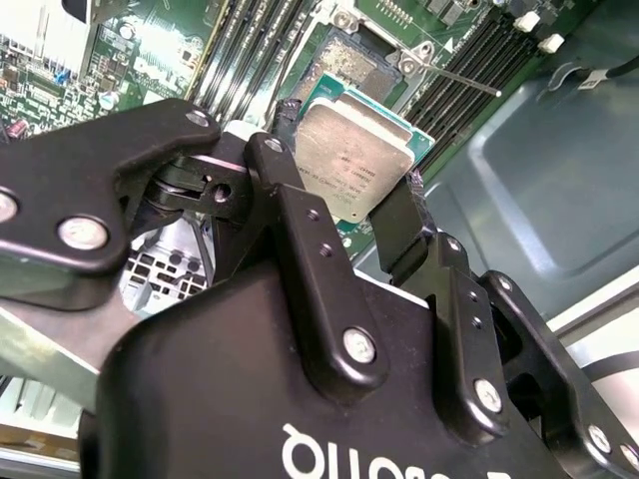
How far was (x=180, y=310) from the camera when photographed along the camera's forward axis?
65 mm

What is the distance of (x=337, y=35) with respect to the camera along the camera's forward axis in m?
0.219

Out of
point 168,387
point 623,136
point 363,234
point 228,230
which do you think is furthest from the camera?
point 363,234

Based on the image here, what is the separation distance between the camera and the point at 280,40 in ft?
0.728

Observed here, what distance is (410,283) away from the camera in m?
0.122

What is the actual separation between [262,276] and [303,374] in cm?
2.2

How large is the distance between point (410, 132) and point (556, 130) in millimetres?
115

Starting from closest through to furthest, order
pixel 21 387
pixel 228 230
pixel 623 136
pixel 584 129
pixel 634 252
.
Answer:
pixel 228 230
pixel 634 252
pixel 623 136
pixel 584 129
pixel 21 387

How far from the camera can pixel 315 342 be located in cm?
6.6

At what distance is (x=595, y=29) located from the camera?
210mm

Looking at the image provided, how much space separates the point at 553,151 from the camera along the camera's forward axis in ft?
0.674

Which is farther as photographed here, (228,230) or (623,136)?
(623,136)

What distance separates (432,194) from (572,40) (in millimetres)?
118

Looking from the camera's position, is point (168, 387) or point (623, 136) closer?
point (168, 387)

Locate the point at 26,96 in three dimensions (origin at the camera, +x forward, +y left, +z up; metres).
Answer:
(0.243, 0.181, 0.088)

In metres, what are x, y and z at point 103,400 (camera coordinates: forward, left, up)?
(0.055, 0.030, -0.023)

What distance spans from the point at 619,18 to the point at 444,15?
0.281 feet

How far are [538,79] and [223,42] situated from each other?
0.186 metres

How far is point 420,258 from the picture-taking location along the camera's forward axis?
130mm

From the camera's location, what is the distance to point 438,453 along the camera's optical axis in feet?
0.223

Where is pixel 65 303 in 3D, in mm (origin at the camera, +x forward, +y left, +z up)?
(61, 39, -10)

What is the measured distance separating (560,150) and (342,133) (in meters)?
0.134

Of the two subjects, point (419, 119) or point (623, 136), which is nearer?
point (623, 136)
